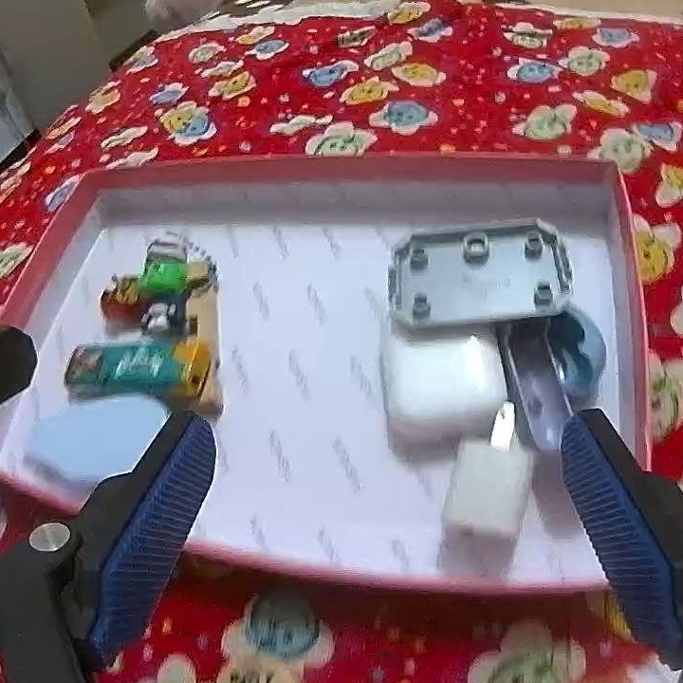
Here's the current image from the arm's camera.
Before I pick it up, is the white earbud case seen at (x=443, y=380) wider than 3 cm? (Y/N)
Y
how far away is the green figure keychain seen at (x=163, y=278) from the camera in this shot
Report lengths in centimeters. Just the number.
25.0
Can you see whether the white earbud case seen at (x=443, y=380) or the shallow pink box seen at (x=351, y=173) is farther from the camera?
shallow pink box
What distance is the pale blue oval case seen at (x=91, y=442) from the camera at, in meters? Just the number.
0.212
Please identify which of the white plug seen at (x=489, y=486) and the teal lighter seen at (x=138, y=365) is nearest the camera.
white plug
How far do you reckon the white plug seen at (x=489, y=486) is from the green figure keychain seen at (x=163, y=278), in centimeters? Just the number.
16.7
